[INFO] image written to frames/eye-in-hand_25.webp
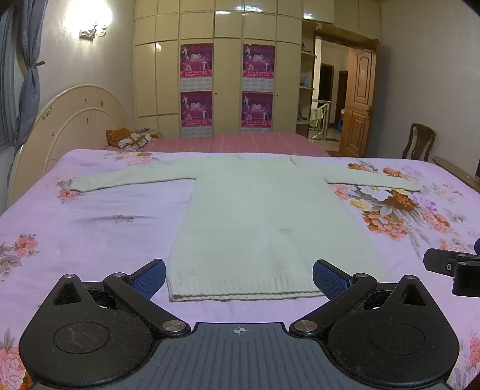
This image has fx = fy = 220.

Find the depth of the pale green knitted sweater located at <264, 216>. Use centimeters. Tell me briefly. Close to 46.0 cm.
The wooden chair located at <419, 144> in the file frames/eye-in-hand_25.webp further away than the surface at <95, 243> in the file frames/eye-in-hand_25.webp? Yes.
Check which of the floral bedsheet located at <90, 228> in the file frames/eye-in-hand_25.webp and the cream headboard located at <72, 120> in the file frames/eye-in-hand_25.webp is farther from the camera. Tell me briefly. The cream headboard.
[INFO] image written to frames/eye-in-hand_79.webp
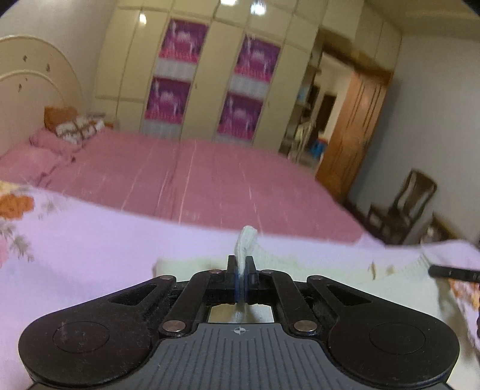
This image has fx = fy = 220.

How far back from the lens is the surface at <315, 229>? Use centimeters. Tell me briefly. 93.5 cm.
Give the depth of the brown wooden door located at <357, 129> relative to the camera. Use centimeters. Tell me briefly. That's 265.3 cm.
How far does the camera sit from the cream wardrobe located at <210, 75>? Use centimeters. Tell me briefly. Its depth is about 187.0 cm.
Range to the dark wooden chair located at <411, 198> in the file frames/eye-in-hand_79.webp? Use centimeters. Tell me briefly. The depth is 195.9 cm.
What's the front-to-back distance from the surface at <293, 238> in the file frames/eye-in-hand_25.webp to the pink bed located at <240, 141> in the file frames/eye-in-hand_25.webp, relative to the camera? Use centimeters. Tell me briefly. By about 159.3 cm.
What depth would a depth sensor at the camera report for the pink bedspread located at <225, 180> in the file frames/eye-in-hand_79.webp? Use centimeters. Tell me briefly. The camera is 105.5 cm from the pink bedspread located at <225, 180> in the file frames/eye-in-hand_79.webp.
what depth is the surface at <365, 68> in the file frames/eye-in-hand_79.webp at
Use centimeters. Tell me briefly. Maybe 241.8 cm.
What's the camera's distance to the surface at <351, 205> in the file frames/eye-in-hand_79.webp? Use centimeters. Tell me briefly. 298.7 cm.
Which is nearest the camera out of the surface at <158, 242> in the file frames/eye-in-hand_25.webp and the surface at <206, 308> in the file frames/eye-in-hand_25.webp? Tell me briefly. The nearer one is the surface at <206, 308> in the file frames/eye-in-hand_25.webp.
